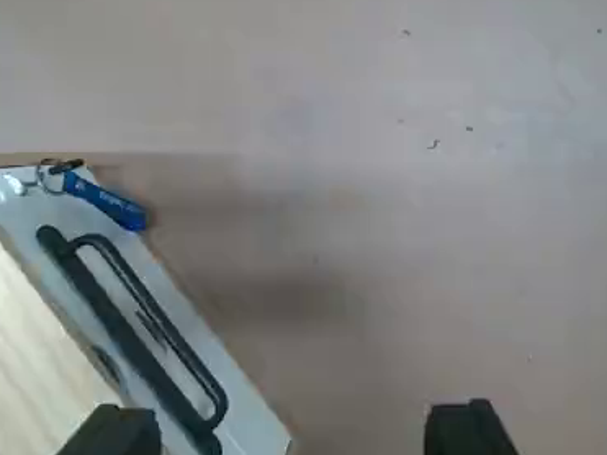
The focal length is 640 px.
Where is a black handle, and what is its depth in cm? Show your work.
Position in the image: (200, 427)
Edges: (121, 349), (165, 315)
Apparent size = sqrt((165 - 121)^2 + (349 - 315)^2) = 56 px
Actual size ≈ 3.7 cm
Depth = focal length * actual size / apparent size = 640 * 3.7 / 56 = 42.3 cm
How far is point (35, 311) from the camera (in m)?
0.39
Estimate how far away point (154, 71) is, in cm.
58.3
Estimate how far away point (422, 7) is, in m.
0.56
